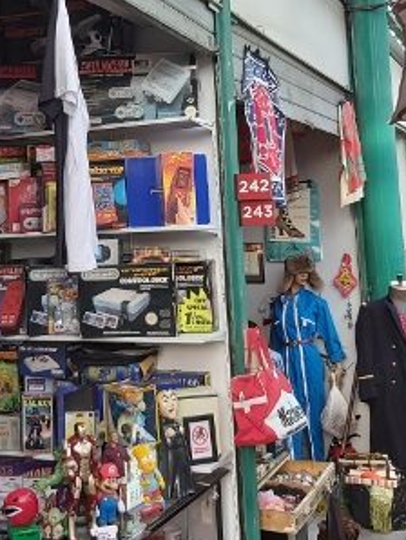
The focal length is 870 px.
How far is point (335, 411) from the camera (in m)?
5.47
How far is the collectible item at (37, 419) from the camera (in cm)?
350.4
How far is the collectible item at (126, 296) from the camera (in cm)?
339.1
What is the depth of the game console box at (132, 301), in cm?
339.1
